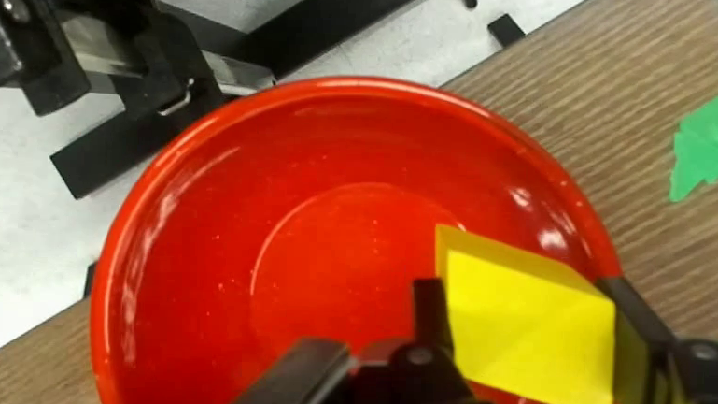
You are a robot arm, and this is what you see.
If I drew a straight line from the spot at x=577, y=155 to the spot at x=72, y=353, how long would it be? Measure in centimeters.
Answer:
22 cm.
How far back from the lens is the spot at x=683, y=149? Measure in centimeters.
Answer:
25 cm.
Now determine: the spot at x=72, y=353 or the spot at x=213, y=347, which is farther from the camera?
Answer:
The spot at x=72, y=353.
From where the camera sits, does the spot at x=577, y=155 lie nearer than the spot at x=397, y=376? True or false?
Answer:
False.
